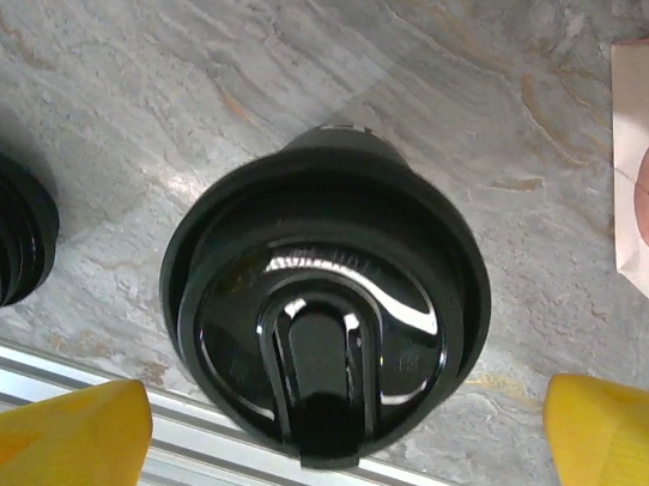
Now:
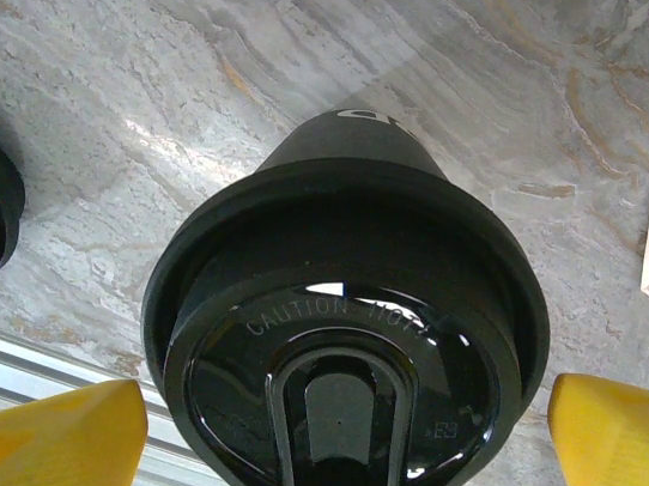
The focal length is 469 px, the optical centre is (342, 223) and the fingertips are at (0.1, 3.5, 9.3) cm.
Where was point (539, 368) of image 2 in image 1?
[485, 313]
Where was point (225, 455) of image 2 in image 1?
[233, 399]
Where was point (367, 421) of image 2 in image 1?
[341, 357]
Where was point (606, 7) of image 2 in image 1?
[546, 20]
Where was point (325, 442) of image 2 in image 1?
[308, 371]
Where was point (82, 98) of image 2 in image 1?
[105, 133]
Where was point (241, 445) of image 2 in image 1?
[244, 389]
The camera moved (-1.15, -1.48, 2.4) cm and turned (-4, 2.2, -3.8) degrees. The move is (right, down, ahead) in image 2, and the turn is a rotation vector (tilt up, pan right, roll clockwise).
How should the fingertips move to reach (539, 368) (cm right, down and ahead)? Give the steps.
In image 1: (485, 313)
Lens distortion: small
Corrected for the turn = (485, 313) rotated by (4, -2.2, 3.8) degrees = (459, 287)
Parallax in y = 287 - 368 = -81 px
Pixels from centre = 287 - 223 = 64 px
Depth = (focal length · move down - pixels from centre · move ahead) / parallax = (469 · (-1.48) - 64 · 2.4) / (-81) = (-694.12 - 153.6) / (-81) = -847.72 / (-81) = 10.5 cm
Right of the camera = (x - centre x) · depth / focal length = (539 - 342) · 10.5 / 469 = 4.4 cm
Down from the camera = (y - centre y) · depth / focal length = (368 - 223) · 10.5 / 469 = 3.2 cm
From the fingertips = (right, down, depth) - fingertips = (4.4, 3.2, 10.5) - (0.1, 3.5, 9.3) = (4.3, -0.3, 1.2) cm
Would the fingertips close on that exact spot? maybe
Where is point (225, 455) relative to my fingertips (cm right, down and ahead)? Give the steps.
In image 1: (233, 399)
Lens distortion: small
Corrected for the turn = (233, 399) rotated by (4, -2.2, 3.8) degrees = (206, 356)
Parallax in y = 356 - 455 = -99 px
Pixels from centre = 356 - 223 = 133 px
Depth = (focal length · move down - pixels from centre · move ahead) / parallax = (469 · (-1.48) - 133 · 2.4) / (-99) = (-694.12 - 319.2) / (-99) = -1013.32 / (-99) = 10.2 cm
Right of the camera = (x - centre x) · depth / focal length = (225 - 342) · 10.2 / 469 = -2.5 cm
Down from the camera = (y - centre y) · depth / focal length = (455 - 223) · 10.2 / 469 = 5.0 cm
From the fingertips = (right, down, depth) - fingertips = (-2.5, 5.0, 10.2) - (0.1, 3.5, 9.3) = (-2.6, 1.5, 0.9) cm
Would the fingertips close on that exact spot? maybe
